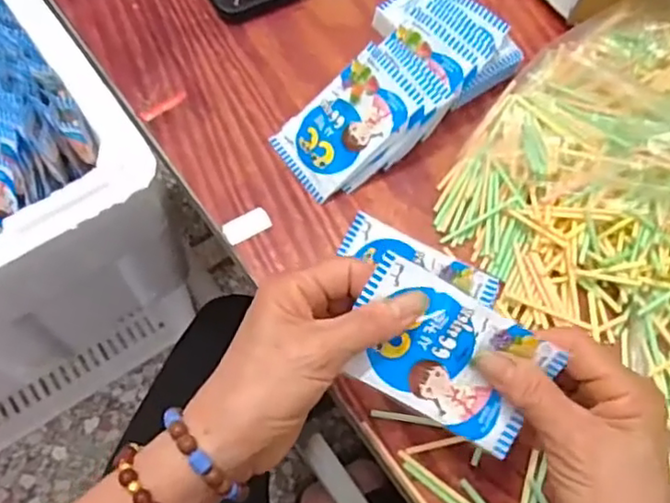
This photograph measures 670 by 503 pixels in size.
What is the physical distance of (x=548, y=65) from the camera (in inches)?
19.09

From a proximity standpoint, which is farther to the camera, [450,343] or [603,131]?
[603,131]

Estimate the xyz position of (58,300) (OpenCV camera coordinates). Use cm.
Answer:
(-22.1, 3.9, 50.7)

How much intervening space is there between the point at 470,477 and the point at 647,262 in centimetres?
19.1

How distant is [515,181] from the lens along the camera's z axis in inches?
18.27

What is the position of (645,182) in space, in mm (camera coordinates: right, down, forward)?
(213, -47, 436)

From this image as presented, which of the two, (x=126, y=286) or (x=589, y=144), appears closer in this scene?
(x=589, y=144)

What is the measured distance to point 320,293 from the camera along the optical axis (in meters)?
0.322

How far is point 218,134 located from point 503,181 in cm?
21.5

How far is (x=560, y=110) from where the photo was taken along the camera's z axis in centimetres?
45.8

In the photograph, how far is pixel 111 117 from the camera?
46.1 centimetres

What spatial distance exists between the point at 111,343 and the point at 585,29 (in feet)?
2.746

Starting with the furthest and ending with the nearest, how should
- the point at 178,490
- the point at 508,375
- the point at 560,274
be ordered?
the point at 560,274
the point at 508,375
the point at 178,490

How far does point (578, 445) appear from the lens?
28.7 centimetres

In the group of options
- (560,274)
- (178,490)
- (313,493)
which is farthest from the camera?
(313,493)

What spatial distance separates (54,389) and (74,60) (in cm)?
68.0

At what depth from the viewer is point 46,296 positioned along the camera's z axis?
1.603 ft

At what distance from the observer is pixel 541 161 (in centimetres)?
45.1

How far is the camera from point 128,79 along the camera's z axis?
49.3 centimetres

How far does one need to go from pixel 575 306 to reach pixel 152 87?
1.155 ft

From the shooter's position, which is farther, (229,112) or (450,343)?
(229,112)

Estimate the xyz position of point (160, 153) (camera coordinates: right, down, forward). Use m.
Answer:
(-0.127, -0.072, 0.464)

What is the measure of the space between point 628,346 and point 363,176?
0.705 ft
